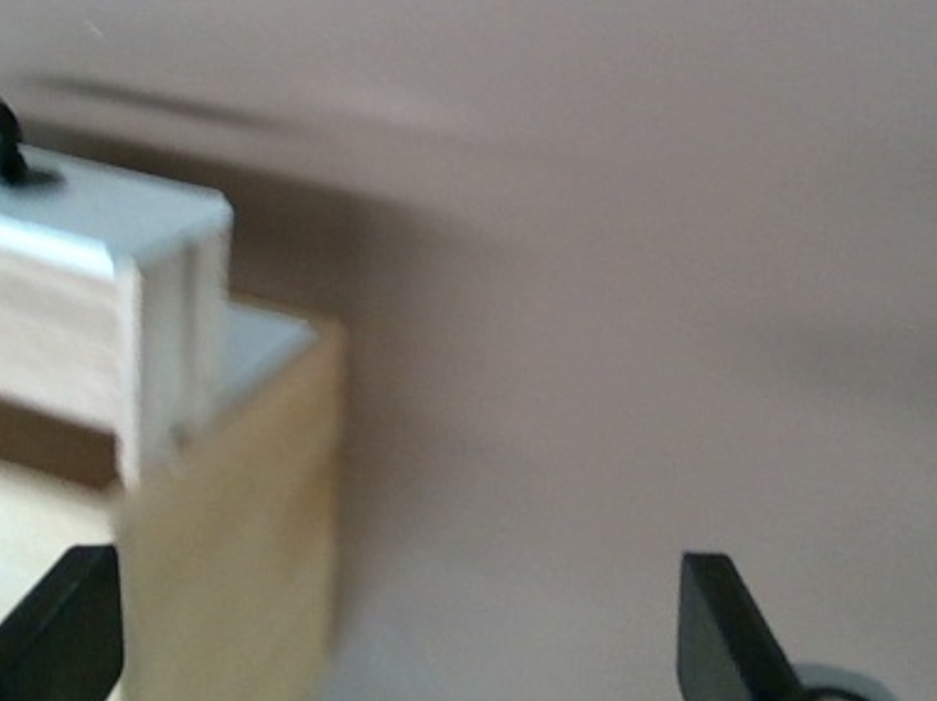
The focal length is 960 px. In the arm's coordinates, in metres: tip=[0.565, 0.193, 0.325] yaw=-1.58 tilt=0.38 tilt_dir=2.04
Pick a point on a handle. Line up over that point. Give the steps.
Handle: at (3, 134)
Spot straight below the gripper: (666, 168)
Offset right in the image ≈ -0.253 m
Offset up in the image ≈ 0.031 m
Image right, in the arm's axes = (cos(yaw), sin(yaw)) = (cos(-1.58), sin(-1.58)) = (-0.009, -1.000)
Image up, in the arm's axes = (-sin(yaw), cos(yaw)) = (1.000, -0.009)
Move = offset right * image right + offset up * image up = -0.253 * (-0.009, -1.000) + 0.031 * (1.000, -0.009) = (0.033, 0.253) m
Goal = tip + move = (0.565, 0.193) + (0.033, 0.253) = (0.598, 0.446) m
Distance to move = sqrt(0.033^2 + 0.253^2) = 0.255 m
Lined up before moving (within 0.02 m)? 0.255 >= 0.02, so no
